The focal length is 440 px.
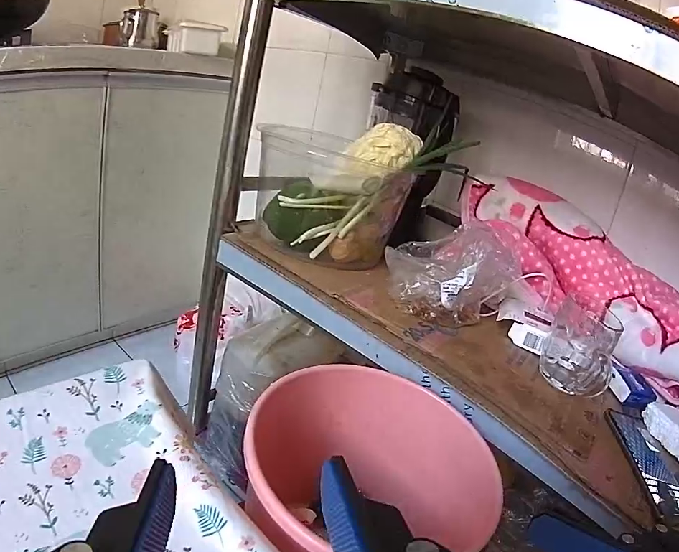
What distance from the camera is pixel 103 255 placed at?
0.959 metres

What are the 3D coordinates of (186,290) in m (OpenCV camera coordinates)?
(-0.439, 0.035, 1.233)

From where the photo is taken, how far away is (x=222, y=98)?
104.5 cm

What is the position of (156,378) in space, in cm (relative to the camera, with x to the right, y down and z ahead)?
(-15.1, 8.3, 33.6)

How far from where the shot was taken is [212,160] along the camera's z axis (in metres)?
1.102

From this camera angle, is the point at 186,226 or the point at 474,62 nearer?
the point at 474,62

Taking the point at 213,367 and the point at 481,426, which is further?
the point at 213,367

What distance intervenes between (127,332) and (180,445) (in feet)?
3.132

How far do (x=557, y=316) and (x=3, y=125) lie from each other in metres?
0.955

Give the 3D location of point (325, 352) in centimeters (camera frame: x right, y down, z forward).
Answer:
(-2.1, 11.9, 68.5)

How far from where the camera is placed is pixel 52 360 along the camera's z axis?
953mm

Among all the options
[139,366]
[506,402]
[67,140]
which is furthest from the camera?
[67,140]

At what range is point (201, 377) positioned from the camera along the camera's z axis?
27.80 inches

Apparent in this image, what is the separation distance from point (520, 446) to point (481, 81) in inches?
24.65

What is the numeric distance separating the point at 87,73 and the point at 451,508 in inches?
38.20

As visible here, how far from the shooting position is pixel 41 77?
670mm

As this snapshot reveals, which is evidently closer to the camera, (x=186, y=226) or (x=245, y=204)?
(x=245, y=204)

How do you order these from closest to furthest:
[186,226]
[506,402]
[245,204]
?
[506,402] → [245,204] → [186,226]

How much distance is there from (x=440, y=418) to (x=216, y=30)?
3.106 feet

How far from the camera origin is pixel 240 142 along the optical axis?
0.575 metres

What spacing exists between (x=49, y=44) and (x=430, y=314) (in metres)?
1.370

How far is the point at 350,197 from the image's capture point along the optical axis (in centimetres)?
54.7

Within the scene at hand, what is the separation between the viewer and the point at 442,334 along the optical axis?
480 millimetres
